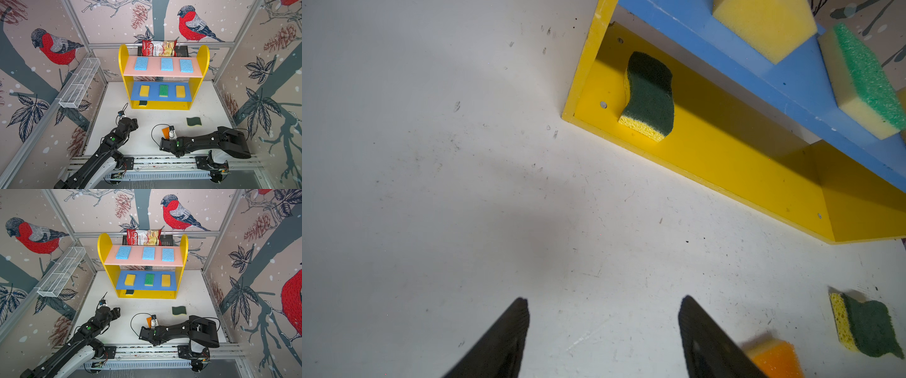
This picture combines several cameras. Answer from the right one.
Range to the wavy dark green sponge seen at 650,95? Answer in meters. -> 0.272 metres
On which side, left or right, of the fingers is the wavy dark green sponge seen at 650,95? -> right
